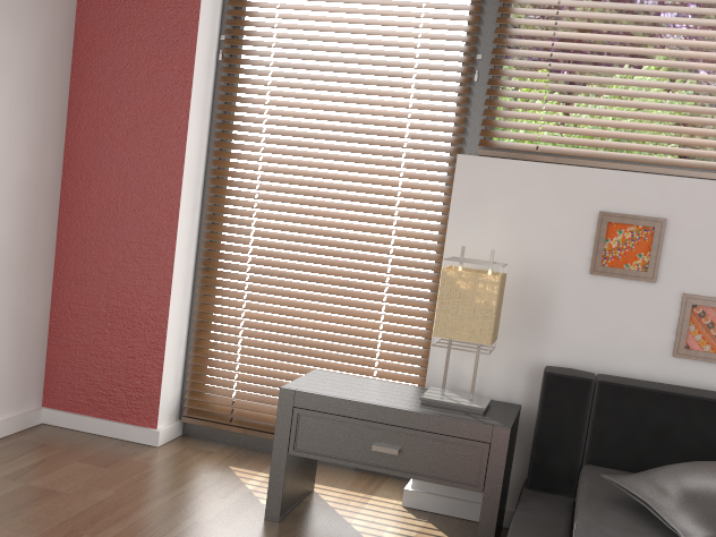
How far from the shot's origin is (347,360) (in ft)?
12.3

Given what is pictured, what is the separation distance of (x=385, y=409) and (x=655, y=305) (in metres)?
0.93

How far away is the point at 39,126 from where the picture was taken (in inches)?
141

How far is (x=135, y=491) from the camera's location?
3183 millimetres

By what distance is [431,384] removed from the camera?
3397 millimetres

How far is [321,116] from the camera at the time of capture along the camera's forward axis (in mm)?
3735

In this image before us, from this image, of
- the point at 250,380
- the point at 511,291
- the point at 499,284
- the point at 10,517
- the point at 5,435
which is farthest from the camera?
the point at 250,380

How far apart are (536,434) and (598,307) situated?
46 cm

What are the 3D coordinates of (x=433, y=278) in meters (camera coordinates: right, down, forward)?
(0.27, 0.04, 3.66)

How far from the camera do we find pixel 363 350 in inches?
147

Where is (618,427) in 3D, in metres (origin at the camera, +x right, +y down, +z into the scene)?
(0.78, 0.48, 3.08)

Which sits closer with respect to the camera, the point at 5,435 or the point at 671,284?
the point at 671,284

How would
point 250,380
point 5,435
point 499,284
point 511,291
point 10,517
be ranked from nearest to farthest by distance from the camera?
point 10,517 → point 499,284 → point 511,291 → point 5,435 → point 250,380

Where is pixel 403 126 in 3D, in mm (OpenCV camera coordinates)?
(161, -508, 3656)

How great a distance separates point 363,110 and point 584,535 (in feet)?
6.09

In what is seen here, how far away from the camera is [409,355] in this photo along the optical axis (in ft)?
12.3

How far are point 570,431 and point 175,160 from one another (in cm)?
169

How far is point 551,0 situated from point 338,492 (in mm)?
1839

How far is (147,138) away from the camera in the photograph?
370cm

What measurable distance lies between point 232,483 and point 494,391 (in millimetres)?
943

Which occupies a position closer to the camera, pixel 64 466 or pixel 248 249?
pixel 64 466

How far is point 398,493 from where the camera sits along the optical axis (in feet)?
11.7

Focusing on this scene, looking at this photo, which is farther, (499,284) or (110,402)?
(110,402)
